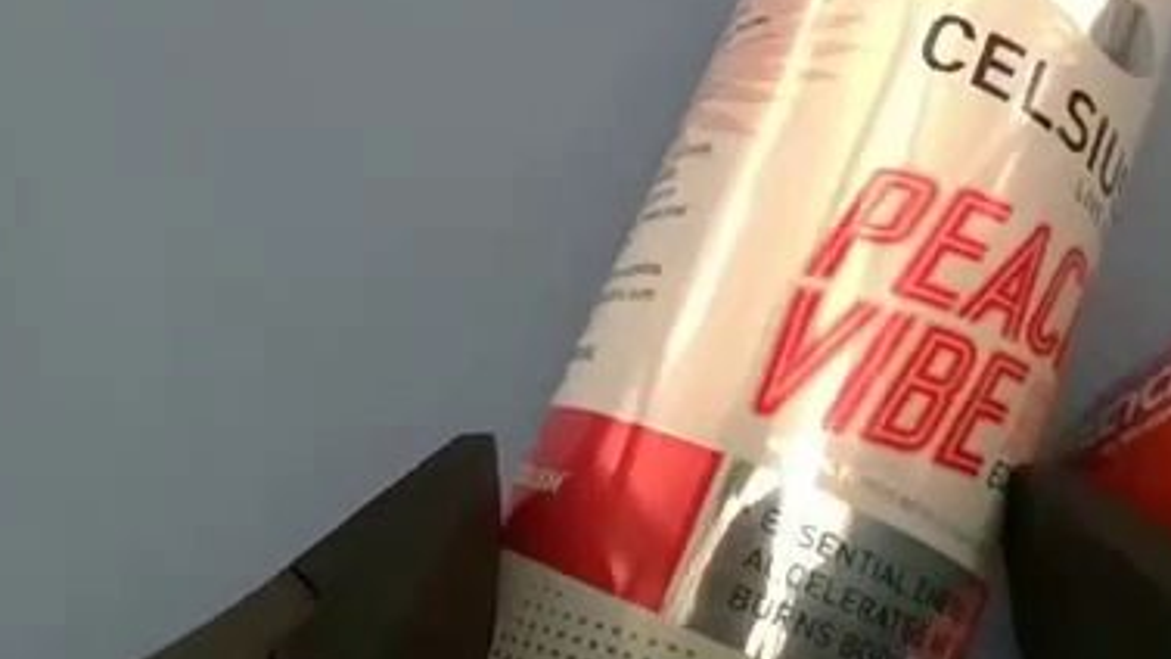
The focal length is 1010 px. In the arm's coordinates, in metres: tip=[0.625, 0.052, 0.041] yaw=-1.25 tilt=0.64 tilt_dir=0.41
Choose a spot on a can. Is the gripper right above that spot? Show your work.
Can: at (796, 418)
Where the gripper would land: (769, 517)
Error right in the image ≈ 0.003 m
Error up in the image ≈ 0.008 m
Image right, in the arm's axes = (cos(yaw), sin(yaw)) = (cos(-1.25), sin(-1.25)) = (0.315, -0.949)
Image up, in the arm's axes = (-sin(yaw), cos(yaw)) = (0.949, 0.315)
Move = error right · image right + error up · image up = 0.003 · (0.315, -0.949) + 0.008 · (0.949, 0.315) = (0.009, 0.000) m
New position = tip + move = (0.625, 0.052) + (0.009, 0.000) = (0.634, 0.052) m
Distance to move = √(0.009² + 0.000²) = 0.009 m
Lined up (within 0.02 m)? 0.009 < 0.02, so yes
